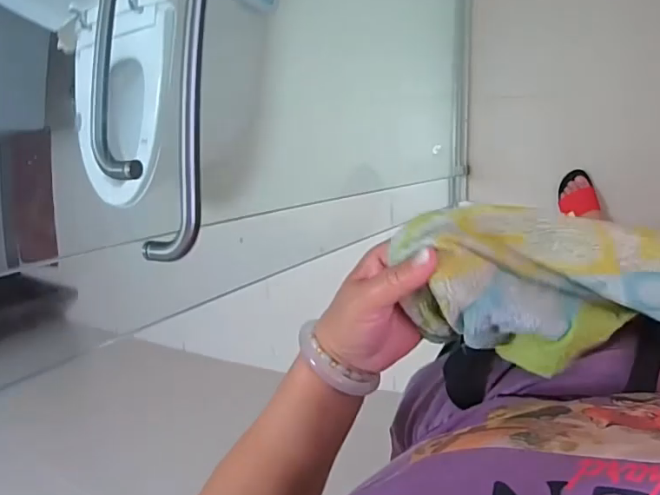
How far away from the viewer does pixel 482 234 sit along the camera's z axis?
0.33 metres

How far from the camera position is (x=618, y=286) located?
324mm

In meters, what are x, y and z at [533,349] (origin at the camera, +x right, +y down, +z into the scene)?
(0.131, 0.068, 0.328)

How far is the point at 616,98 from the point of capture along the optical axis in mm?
1002

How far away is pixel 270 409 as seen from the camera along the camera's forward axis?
1.237ft

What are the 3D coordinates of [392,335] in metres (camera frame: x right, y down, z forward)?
(0.041, 0.060, 0.362)

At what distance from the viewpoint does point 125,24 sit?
1.06 metres

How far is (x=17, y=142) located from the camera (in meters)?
1.84

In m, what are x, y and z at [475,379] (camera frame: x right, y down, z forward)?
(0.104, 0.098, 0.377)

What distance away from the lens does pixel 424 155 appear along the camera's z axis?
1206 mm

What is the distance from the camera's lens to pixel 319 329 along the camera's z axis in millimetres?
363

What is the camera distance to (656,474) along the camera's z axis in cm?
16.5
